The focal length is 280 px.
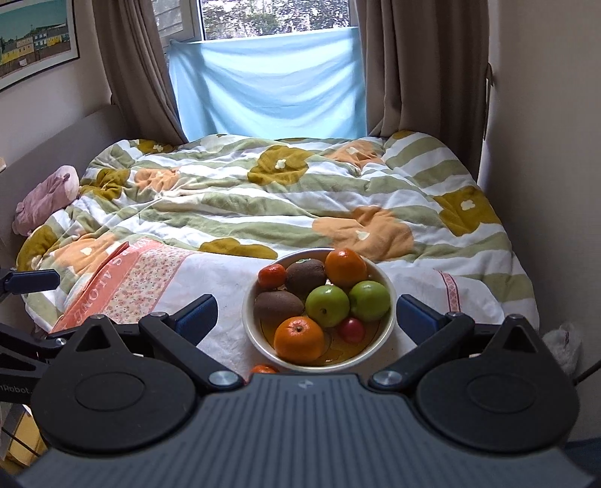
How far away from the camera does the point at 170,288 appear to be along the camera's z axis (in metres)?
0.431

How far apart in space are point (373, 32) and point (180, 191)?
1.064 m

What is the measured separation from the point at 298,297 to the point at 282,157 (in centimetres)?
80.7

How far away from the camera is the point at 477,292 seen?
352 mm

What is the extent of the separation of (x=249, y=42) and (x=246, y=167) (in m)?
0.796

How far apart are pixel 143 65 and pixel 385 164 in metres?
1.450

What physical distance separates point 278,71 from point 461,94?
972 millimetres

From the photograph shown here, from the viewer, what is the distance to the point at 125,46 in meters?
1.131

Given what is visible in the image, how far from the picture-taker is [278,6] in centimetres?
115.6

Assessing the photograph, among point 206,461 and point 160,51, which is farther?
point 160,51

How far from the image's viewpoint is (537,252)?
2.383 ft

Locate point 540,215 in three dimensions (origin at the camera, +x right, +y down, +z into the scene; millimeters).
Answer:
(824, -52, 715)

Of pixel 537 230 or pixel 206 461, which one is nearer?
pixel 206 461

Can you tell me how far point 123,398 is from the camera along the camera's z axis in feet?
0.138

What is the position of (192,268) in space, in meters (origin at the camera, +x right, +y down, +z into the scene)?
(-0.198, 0.068, 0.467)

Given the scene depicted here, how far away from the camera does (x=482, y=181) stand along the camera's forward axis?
1.213 metres

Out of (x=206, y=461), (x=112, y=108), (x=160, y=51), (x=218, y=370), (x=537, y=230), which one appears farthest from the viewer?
(x=112, y=108)

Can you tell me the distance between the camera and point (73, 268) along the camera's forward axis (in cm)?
71.4

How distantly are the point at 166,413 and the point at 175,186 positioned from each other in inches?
46.54

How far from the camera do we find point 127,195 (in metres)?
1.055

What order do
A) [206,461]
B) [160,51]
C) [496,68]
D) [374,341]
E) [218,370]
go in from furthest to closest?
[160,51]
[496,68]
[374,341]
[218,370]
[206,461]

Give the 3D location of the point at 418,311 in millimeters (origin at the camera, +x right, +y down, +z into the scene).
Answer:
(48, 34, 108)

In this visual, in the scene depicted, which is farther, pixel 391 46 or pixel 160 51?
pixel 160 51
